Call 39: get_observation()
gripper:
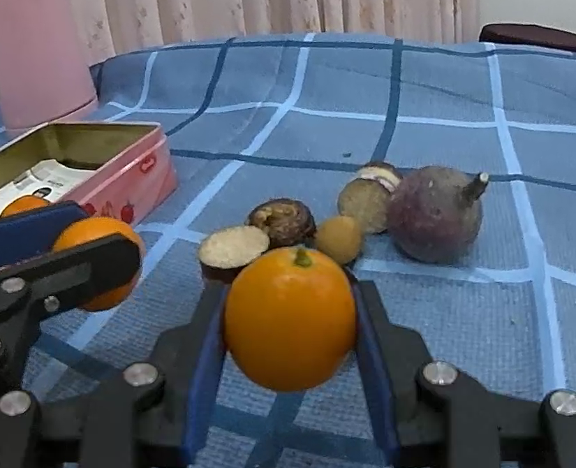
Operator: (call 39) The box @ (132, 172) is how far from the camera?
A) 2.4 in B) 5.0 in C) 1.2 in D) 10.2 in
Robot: D)
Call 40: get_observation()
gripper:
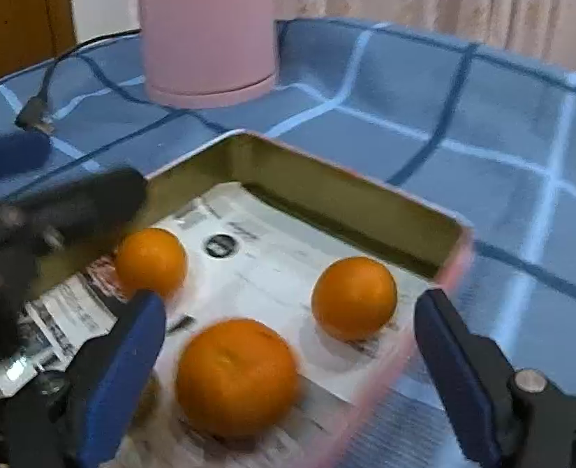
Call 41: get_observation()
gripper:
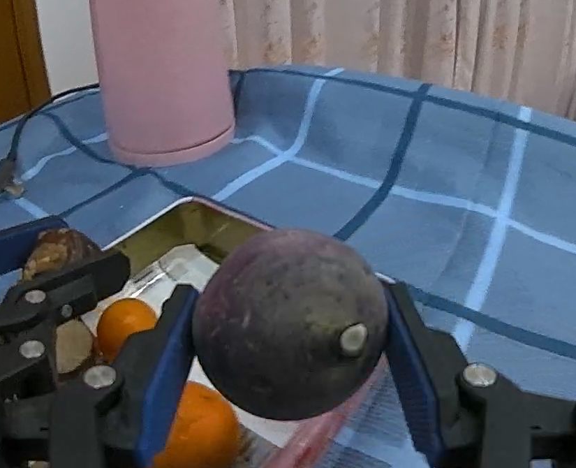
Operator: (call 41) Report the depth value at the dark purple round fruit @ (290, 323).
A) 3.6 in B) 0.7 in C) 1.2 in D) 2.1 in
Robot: A)
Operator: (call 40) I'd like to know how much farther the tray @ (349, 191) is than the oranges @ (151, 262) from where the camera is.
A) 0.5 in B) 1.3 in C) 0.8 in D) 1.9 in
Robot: B)
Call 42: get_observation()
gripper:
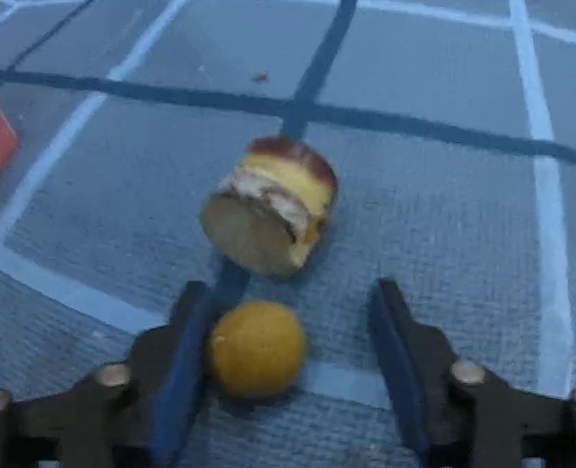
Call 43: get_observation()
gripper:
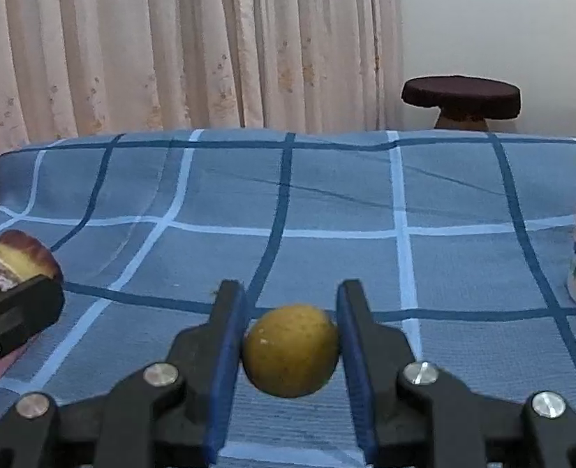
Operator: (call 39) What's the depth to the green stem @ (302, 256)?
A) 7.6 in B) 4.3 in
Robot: B)
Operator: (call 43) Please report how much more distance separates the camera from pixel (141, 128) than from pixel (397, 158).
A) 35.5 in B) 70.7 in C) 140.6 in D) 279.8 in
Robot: A)
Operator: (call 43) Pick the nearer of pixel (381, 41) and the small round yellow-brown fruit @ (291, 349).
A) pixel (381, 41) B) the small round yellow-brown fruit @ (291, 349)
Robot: B)
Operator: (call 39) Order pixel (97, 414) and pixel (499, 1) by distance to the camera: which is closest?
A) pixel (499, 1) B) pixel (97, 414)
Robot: B)
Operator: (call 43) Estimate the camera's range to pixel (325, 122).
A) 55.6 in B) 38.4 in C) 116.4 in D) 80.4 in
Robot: D)
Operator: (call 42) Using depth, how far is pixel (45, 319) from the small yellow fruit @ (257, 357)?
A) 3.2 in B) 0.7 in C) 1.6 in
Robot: A)
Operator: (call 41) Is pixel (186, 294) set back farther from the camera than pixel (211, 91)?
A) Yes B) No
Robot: B)
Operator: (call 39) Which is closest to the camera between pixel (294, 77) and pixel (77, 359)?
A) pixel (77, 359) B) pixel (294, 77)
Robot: A)
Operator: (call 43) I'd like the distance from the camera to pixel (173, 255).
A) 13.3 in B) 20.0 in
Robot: A)
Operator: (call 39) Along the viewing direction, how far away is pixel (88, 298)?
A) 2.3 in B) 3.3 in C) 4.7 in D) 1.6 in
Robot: C)
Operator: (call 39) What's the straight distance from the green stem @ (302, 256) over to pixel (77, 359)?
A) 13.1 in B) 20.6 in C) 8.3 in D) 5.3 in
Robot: D)
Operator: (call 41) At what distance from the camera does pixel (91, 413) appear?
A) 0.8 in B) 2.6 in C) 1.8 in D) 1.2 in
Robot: B)
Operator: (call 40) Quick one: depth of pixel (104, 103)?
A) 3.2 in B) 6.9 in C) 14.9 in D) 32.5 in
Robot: C)
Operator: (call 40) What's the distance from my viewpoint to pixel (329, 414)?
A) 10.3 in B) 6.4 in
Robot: B)
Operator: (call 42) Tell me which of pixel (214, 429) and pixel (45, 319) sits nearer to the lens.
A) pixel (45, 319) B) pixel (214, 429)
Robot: B)
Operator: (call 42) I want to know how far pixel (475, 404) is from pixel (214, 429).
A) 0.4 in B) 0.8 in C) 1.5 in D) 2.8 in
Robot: D)
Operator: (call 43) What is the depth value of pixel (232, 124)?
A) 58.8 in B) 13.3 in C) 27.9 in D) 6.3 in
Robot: A)
